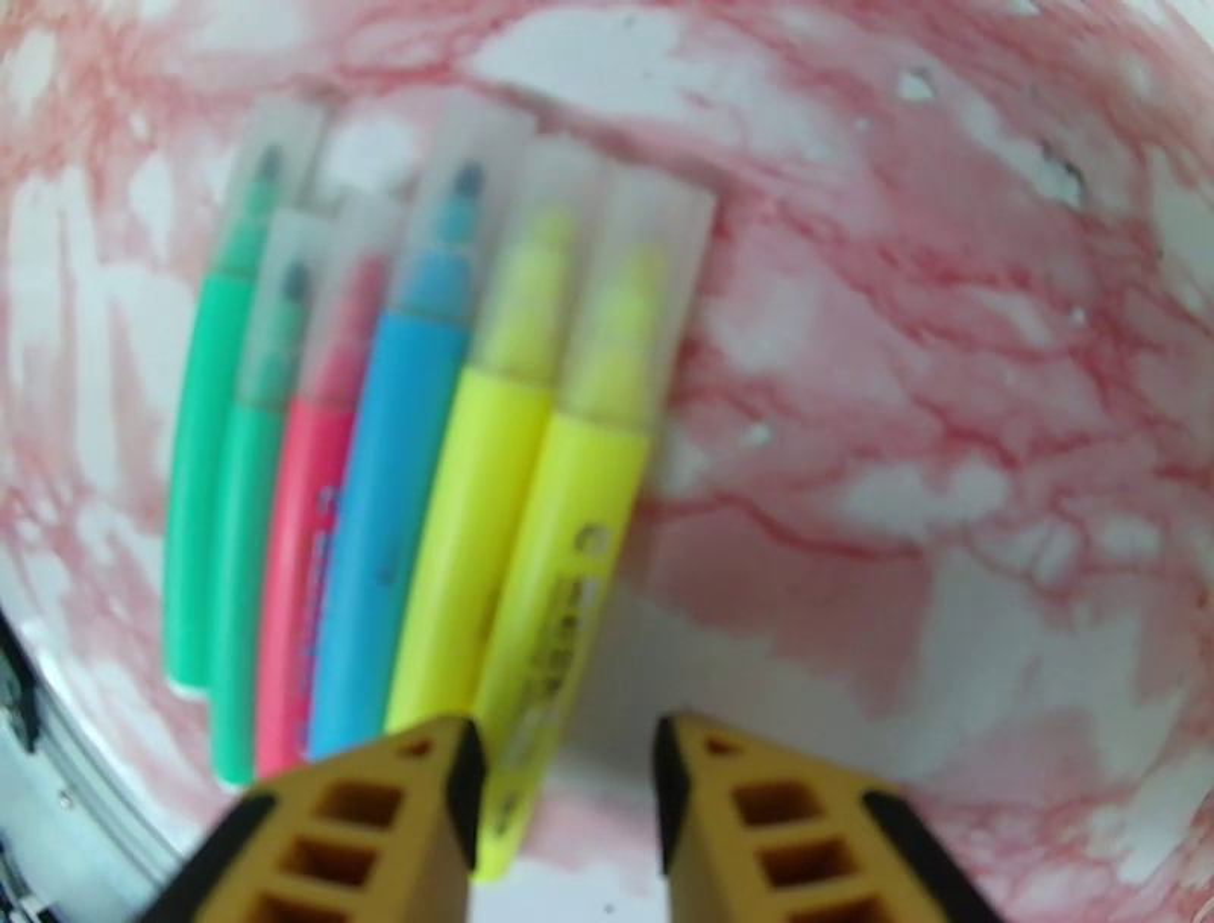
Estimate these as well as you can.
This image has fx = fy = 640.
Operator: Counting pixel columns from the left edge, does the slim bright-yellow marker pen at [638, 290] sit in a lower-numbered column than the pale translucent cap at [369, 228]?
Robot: no
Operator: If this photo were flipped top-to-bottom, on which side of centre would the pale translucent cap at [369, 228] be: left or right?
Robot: left
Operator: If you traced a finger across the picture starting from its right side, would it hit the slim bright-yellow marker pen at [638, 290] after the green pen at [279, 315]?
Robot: no
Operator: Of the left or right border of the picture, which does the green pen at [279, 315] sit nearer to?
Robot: left
